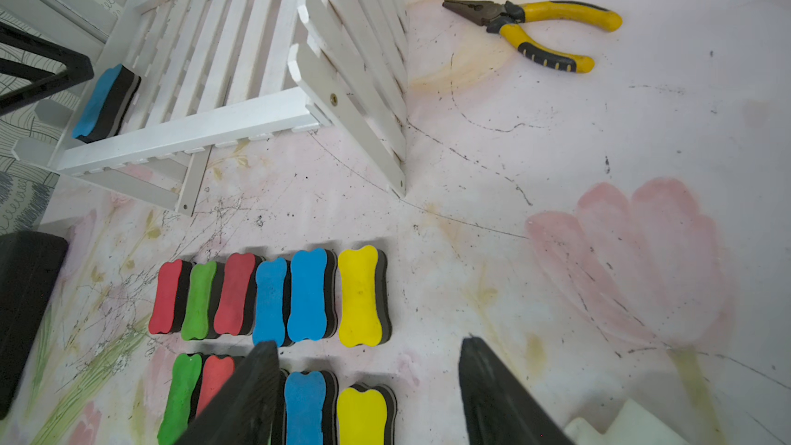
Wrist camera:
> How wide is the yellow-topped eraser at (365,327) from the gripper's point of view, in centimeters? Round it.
4 cm.
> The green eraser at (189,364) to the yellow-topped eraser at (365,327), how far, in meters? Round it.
0.19 m.
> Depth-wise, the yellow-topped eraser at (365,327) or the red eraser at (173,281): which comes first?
The yellow-topped eraser.
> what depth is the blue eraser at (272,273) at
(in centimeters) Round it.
29 cm.
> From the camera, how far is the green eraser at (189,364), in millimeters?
297 mm.
